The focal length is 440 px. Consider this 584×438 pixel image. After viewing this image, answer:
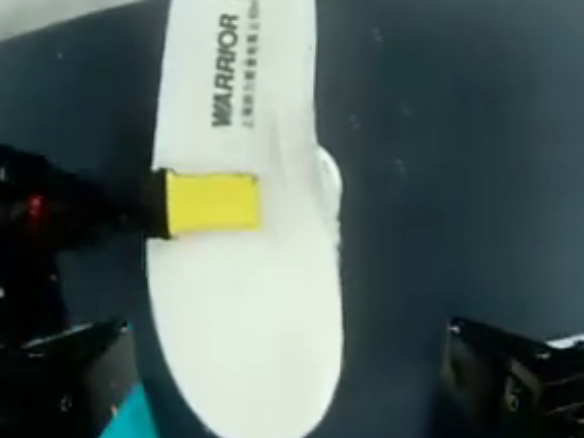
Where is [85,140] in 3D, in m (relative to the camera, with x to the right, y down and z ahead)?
(-0.200, -0.073, 0.380)

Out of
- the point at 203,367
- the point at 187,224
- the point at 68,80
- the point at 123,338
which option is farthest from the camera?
the point at 68,80

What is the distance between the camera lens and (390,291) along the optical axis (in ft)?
1.231

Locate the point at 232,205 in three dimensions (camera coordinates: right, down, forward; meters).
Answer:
(-0.024, -0.005, 0.173)

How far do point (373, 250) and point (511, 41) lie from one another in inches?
8.69

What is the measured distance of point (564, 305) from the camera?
359 mm

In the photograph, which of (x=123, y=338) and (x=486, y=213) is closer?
(x=123, y=338)

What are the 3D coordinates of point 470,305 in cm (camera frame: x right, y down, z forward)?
(16.3, 8.2, 36.9)

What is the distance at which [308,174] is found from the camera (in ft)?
0.594

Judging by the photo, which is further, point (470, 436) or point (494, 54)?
point (470, 436)

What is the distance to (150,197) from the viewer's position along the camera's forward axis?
16.2cm

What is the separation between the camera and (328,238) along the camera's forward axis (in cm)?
18.5

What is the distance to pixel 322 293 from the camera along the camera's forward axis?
0.614 feet

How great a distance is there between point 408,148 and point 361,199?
58 mm

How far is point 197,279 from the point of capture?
0.606 feet

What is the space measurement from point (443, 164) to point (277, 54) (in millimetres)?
221

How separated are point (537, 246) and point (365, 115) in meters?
0.199

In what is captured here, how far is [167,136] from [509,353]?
0.154 metres

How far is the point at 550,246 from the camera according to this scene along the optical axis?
13.78 inches

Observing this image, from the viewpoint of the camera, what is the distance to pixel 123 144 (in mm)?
375

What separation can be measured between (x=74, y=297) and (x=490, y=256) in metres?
0.414

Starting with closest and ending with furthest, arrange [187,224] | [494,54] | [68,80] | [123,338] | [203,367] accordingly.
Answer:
[123,338], [187,224], [203,367], [494,54], [68,80]

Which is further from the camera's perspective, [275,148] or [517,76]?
[517,76]
